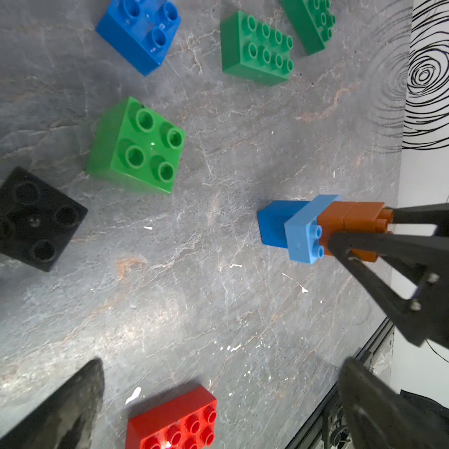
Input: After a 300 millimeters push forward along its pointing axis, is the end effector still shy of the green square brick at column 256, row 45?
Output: no
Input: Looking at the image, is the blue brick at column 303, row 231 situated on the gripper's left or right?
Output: Right!
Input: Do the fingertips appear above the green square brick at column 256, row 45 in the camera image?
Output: No.
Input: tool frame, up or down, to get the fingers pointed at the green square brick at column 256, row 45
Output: Up.
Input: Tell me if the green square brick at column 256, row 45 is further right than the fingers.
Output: yes
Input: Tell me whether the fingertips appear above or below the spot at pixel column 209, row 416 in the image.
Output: Above.
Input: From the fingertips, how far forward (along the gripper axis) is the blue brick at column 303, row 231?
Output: About 4.2 inches.
